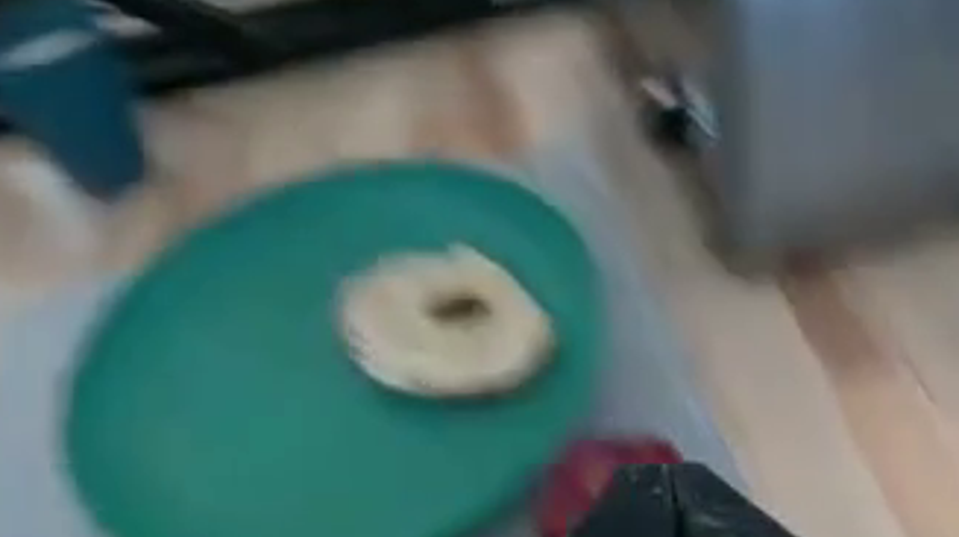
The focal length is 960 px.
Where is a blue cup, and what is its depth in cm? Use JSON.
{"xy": [54, 68], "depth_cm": 53.9}
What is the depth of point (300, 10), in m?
0.710
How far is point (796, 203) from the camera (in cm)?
45.2
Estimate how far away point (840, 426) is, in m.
0.416
